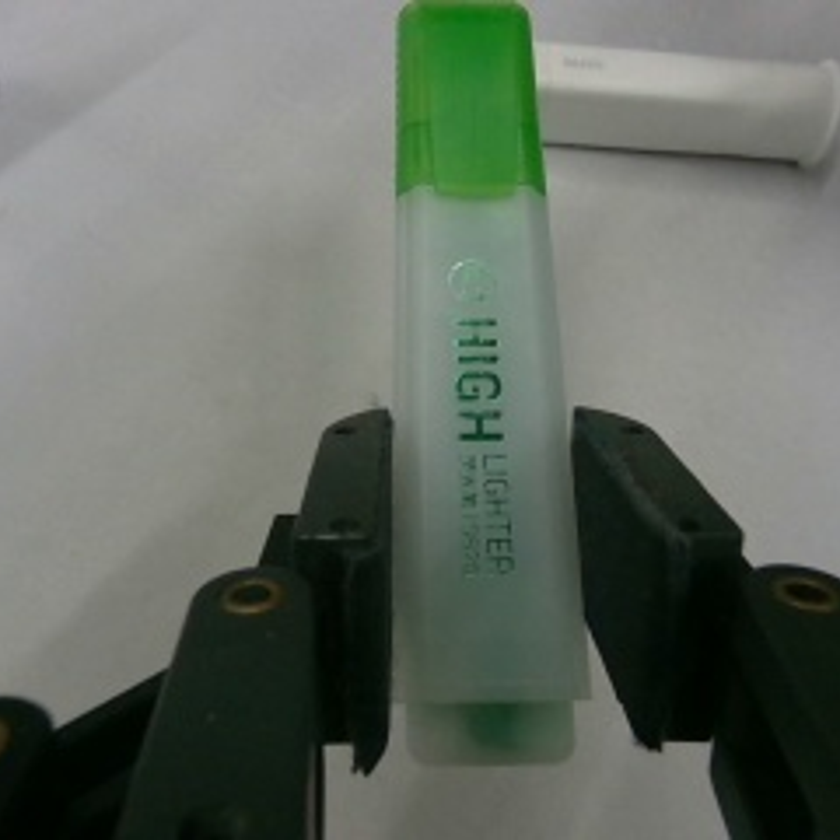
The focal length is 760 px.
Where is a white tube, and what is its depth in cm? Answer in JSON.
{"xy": [694, 106], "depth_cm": 19.6}
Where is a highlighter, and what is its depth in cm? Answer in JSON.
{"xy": [481, 435], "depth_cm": 8.6}
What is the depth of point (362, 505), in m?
0.076
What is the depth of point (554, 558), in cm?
8.2
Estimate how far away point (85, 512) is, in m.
0.150
